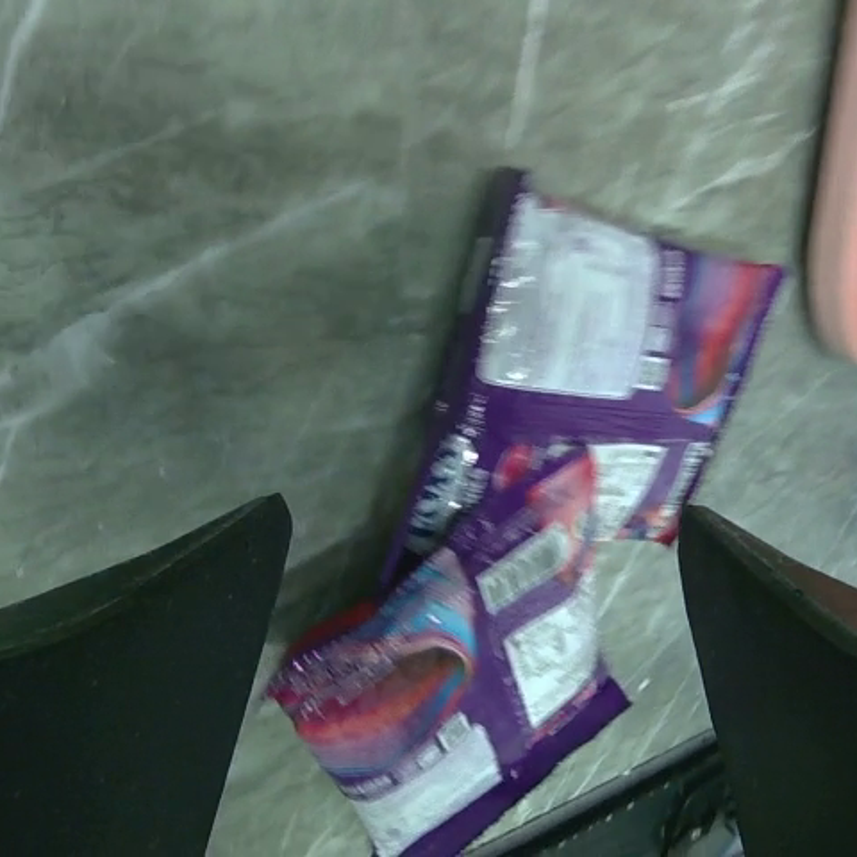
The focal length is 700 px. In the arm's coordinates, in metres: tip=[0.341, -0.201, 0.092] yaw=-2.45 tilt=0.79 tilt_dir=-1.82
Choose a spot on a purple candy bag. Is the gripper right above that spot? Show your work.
Purple candy bag: pixel (441, 697)
Going straight down, the gripper lands at: (316, 397)
Offset right in the image ≈ 0.020 m
Offset up in the image ≈ -0.107 m
Image right, in the arm's axes = (cos(yaw), sin(yaw)) = (cos(-2.45), sin(-2.45)) = (-0.770, -0.638)
Image up, in the arm's axes = (-sin(yaw), cos(yaw)) = (0.638, -0.770)
Move = offset right × image right + offset up × image up = 0.020 × (-0.770, -0.638) + (-0.107) × (0.638, -0.770) = (-0.084, 0.070) m
Goal = tip + move = (0.341, -0.201) + (-0.084, 0.070) = (0.257, -0.131) m
Length of the move = √((-0.084)² + 0.070²) = 0.109 m
Lined up (within 0.02 m)? 0.109 ≥ 0.02, so no
